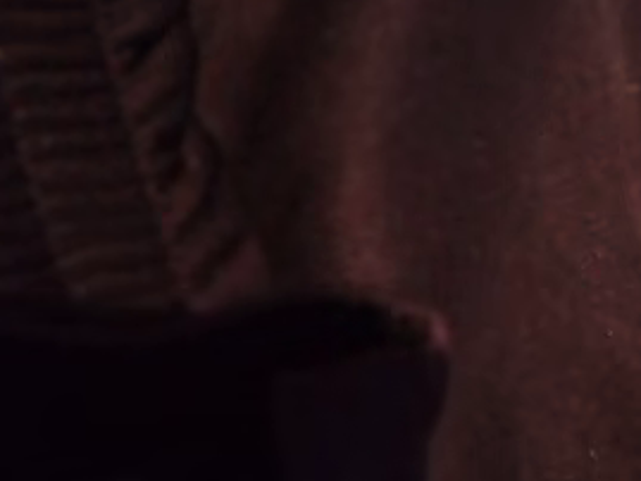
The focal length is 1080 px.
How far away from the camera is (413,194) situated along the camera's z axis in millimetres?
179

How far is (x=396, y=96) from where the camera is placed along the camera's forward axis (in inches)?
7.12

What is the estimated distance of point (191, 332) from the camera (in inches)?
6.09

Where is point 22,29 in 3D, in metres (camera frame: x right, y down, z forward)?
(-0.048, -0.034, 0.177)

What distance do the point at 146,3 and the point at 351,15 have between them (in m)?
0.034

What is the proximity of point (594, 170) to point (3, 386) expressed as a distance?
10.0 cm

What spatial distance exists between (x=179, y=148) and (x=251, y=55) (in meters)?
0.021

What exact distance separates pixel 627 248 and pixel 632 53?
0.106ft

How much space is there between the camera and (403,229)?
17.7 cm

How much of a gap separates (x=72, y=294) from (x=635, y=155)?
3.66 inches

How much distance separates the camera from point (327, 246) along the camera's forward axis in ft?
0.568

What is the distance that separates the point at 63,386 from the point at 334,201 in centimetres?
5.2

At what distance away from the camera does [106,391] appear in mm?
154

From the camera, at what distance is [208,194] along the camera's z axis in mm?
175

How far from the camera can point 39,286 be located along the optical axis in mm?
165

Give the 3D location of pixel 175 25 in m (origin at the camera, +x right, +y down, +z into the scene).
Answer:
(-0.024, -0.036, 0.183)

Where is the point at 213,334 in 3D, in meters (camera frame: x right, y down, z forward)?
(-0.015, 0.013, 0.154)

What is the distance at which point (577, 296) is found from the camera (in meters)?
0.180
